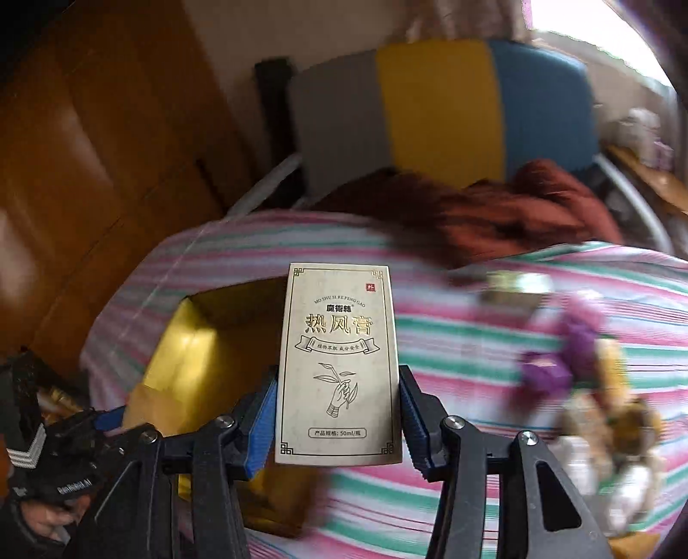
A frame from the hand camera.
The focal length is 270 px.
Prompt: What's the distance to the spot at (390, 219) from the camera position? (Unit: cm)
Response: Looks like 40.5 cm.

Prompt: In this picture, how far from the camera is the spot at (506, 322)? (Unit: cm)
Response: I'd say 25.6 cm.

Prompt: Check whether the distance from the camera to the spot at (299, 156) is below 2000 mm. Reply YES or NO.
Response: YES

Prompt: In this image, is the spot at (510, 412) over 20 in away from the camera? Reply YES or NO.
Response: NO

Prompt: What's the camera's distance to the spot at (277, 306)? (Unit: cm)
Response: About 36.2 cm from the camera.

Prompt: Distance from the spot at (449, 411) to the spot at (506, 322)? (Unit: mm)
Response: The distance is about 123 mm.

